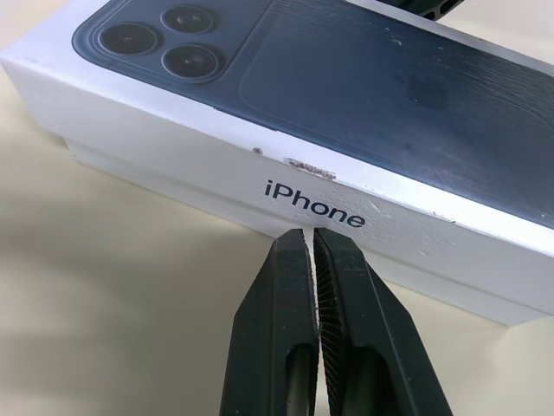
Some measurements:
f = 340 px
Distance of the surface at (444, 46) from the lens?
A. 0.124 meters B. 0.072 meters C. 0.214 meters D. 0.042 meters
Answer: A. 0.124 meters
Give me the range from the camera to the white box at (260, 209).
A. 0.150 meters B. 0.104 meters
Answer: B. 0.104 meters
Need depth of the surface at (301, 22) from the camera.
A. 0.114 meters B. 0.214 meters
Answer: A. 0.114 meters
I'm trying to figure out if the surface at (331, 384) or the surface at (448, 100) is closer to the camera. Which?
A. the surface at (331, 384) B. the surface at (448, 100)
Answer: A. the surface at (331, 384)
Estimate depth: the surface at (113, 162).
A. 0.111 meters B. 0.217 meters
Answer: A. 0.111 meters
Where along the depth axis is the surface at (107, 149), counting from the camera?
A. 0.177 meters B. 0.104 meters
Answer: B. 0.104 meters
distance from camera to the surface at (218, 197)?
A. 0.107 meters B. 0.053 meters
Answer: A. 0.107 meters
